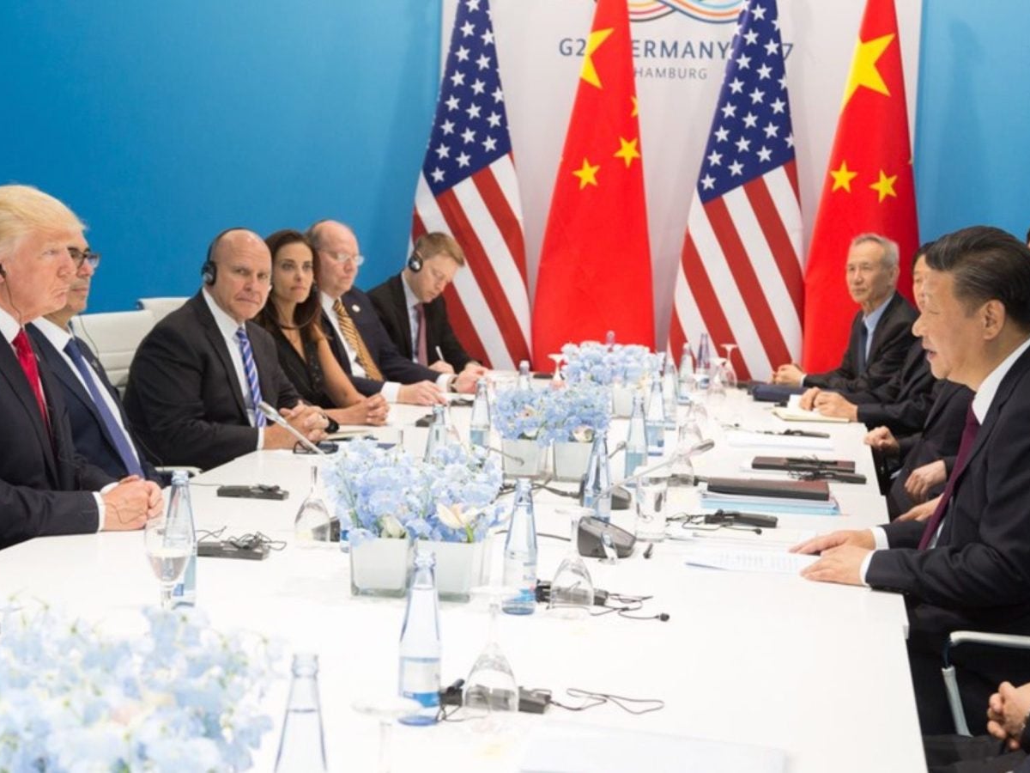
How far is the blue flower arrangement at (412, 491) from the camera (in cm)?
270.3
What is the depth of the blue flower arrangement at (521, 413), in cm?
420.7
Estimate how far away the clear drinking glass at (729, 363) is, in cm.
726.2
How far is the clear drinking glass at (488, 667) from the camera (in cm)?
206.6
